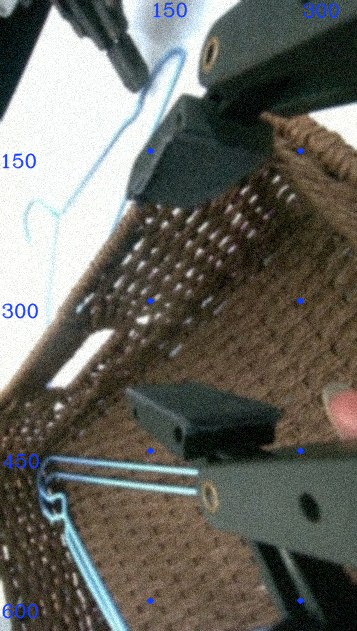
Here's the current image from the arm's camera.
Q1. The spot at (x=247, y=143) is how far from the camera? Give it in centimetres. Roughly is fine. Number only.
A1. 8

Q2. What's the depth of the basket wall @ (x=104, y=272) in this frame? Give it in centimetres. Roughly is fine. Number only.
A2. 18

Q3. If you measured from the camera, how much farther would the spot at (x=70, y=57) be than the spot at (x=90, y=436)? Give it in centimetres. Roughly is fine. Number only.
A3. 11

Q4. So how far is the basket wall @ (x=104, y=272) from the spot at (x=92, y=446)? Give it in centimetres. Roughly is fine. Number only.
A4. 21

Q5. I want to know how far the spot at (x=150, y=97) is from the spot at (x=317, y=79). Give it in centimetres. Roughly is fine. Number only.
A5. 32

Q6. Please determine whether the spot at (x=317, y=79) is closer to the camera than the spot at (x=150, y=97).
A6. yes

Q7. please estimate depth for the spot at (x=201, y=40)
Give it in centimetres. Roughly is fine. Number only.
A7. 29

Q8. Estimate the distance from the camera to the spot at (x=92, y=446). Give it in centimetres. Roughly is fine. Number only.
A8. 32

